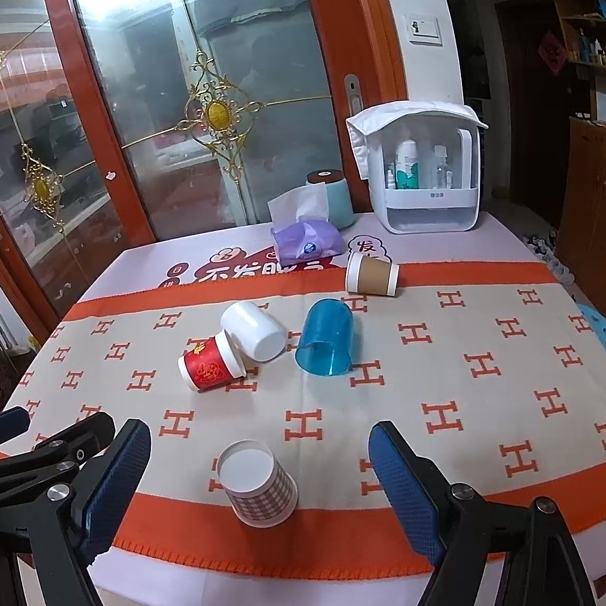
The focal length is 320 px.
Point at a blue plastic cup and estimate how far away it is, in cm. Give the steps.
Pixel: (323, 353)
Edge pixels: (321, 375), (327, 299)
Span in the image = √((327 − 321)² + (375 − 299)²) = 76 px
Physical span ≈ 11.1 cm
Depth = focal length × physical span / span in the image = 320 × 11.1 / 76 = 46.7 cm
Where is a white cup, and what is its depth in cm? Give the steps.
Pixel: (249, 326)
Edge pixels: (229, 306), (277, 354)
Span in the image = √((277 − 229)² + (354 − 306)²) = 68 px
Physical span ≈ 10.8 cm
Depth = focal length × physical span / span in the image = 320 × 10.8 / 68 = 50.8 cm
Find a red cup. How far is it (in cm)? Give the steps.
Pixel: (214, 362)
Edge pixels: (199, 343), (221, 384)
Span in the image = √((221 − 199)² + (384 − 343)²) = 47 px
Physical span ≈ 6.5 cm
Depth = focal length × physical span / span in the image = 320 × 6.5 / 47 = 44.3 cm
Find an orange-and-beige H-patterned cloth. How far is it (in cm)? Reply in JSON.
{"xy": [483, 362], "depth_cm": 38.9}
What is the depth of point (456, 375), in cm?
38.8
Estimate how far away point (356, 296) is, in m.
0.56
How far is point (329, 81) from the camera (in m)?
0.61
